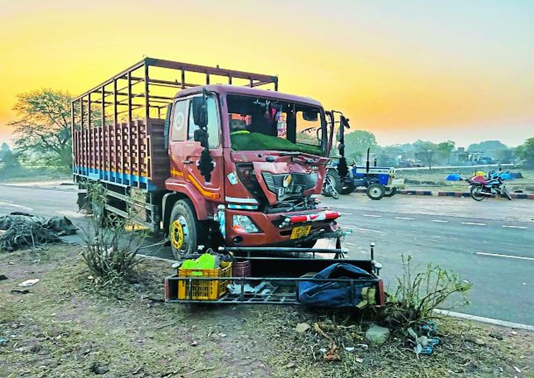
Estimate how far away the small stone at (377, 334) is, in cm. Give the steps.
Endpoints: (365, 334), (389, 334)
Actual size ≈ 21.1 cm
Size in the image = 389 - 365 = 24 px
Focal length ≈ 400 px
Depth = focal length × actual size / size in the image = 400 × 21.1 / 24 = 351.7 cm
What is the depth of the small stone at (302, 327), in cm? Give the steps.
Endpoints: (295, 328), (310, 328)
Actual size ≈ 13.9 cm
Size in the image = 310 - 295 = 15 px
Depth = focal length × actual size / size in the image = 400 × 13.9 / 15 = 370.7 cm
